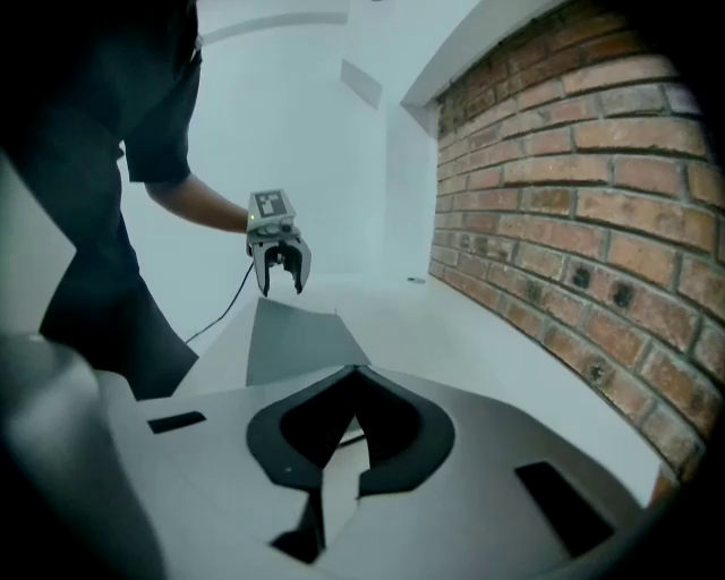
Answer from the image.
Can you tell me whether the point at x=348, y=297 or the point at x=359, y=327 is closer to the camera?
Answer: the point at x=359, y=327
If I drew a straight line from the point at x=231, y=170 to the point at x=359, y=327, how long would it be (cm)? Roughly is fine.
Answer: around 87 centimetres
I want the one farther from the camera, the point at x=231, y=170 or the point at x=253, y=222.
Answer: the point at x=231, y=170
From where this photo was taken, how far away is the point at x=231, y=247 (cm)? Roughly is fine.
Answer: around 60 centimetres
What's the distance to the point at x=258, y=199 from the camera position (cm)? Roughly is fine.
Answer: around 26 centimetres
Checking: how far is the point at x=320, y=223 from my camera right now (cm)? Roughly is fine.
Answer: around 67 centimetres
The point at x=348, y=297 from the point at x=253, y=222, distance (cm)? Roughly is fine.
Answer: around 28 centimetres
Please compute the straight-line distance between the point at x=231, y=247 and the point at x=320, y=223. [cm] Roughly is fine.
Answer: around 38 centimetres
